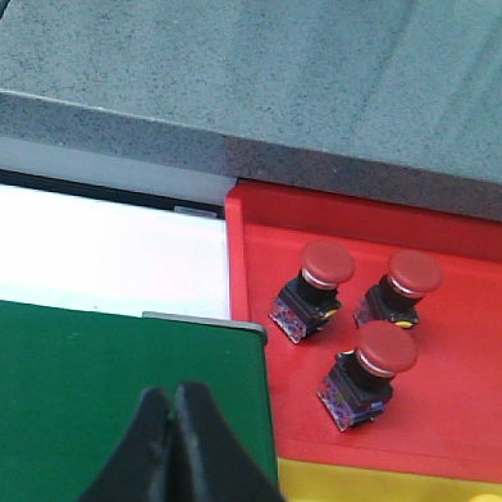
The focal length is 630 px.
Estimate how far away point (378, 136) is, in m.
0.518
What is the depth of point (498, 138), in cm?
55.2
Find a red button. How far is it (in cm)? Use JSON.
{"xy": [325, 259], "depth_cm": 43.1}
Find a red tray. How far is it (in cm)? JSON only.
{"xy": [488, 406], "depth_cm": 46.7}
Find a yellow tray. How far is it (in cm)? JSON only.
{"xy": [337, 498], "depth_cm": 39.1}
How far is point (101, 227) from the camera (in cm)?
52.1
